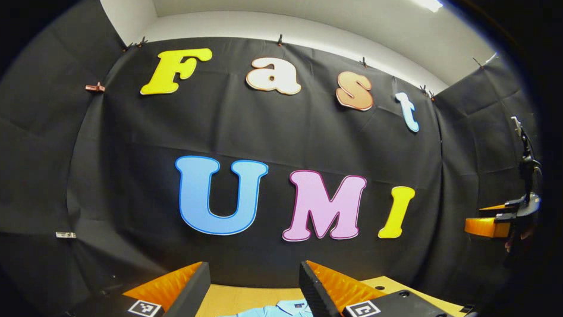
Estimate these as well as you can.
Q: Of point (106, 147) and point (407, 244), which is a longer way from the camera?
A: point (407, 244)
Q: does the camera sit more than 1300 millimetres from point (305, 180)
A: Nope
Q: From where this photo was taken, how far away is point (251, 170)? Give it in mm. Just the number.
A: 662
Q: Which is closest to the camera between point (214, 41) and point (346, 229)?
A: point (346, 229)
Q: Estimate the distance between the camera and point (414, 223). Give it in mm. Just the number.
A: 760
Q: Not the pixel distance, the real one: how far is point (407, 244) from point (251, 170)? Give it in mm. Just the number.
A: 906
Q: need distance point (106, 147) to point (214, 41)
Give it in mm. Just the number.
A: 809
